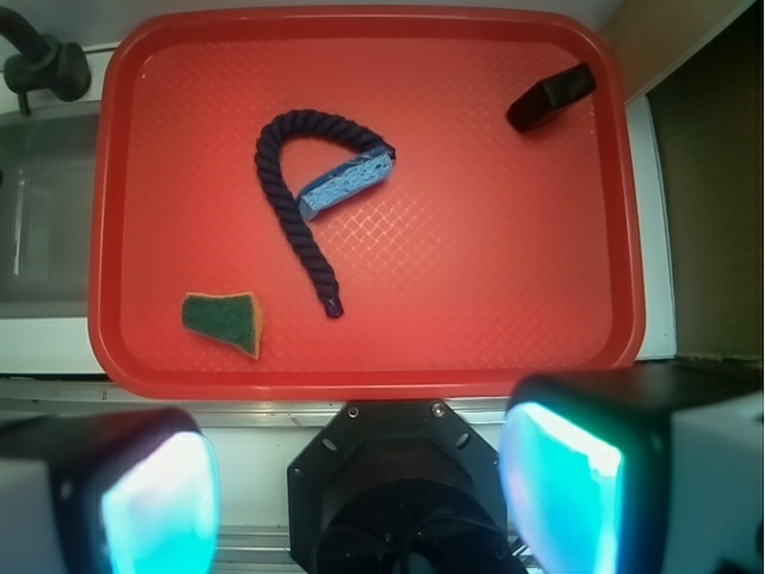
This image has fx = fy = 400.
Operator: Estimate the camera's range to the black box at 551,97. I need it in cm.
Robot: 25.9
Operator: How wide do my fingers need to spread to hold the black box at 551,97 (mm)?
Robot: 24
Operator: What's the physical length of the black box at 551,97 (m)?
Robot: 0.064
